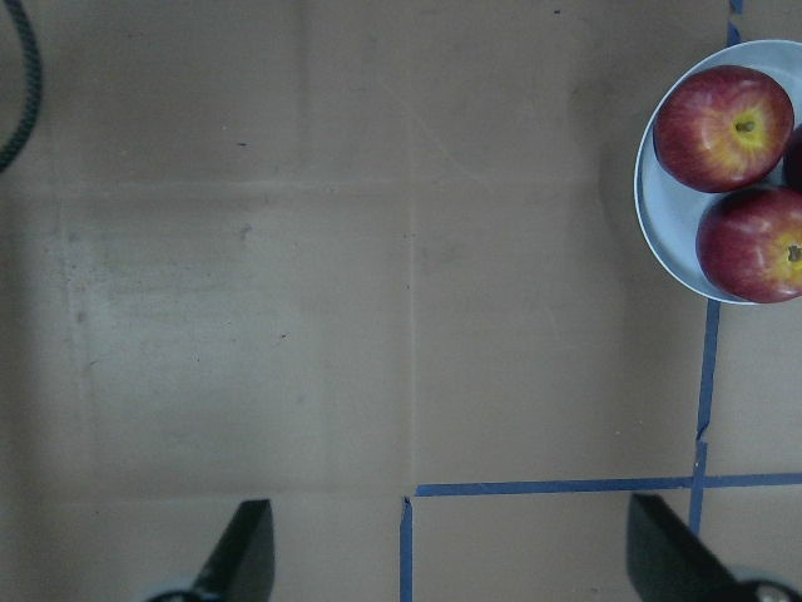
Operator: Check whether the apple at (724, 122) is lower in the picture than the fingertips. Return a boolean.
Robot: False
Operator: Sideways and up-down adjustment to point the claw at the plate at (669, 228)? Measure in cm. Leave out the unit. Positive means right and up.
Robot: (18.3, 8.6)
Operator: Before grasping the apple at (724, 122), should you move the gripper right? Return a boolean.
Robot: True
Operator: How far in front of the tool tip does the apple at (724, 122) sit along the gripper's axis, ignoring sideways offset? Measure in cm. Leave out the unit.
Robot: 20.5
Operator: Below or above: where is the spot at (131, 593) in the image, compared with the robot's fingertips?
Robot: Below
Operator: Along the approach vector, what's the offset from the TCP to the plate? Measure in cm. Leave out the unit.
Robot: 27.6
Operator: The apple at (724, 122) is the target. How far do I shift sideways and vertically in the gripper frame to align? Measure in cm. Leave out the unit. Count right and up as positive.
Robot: (18.3, 14.9)
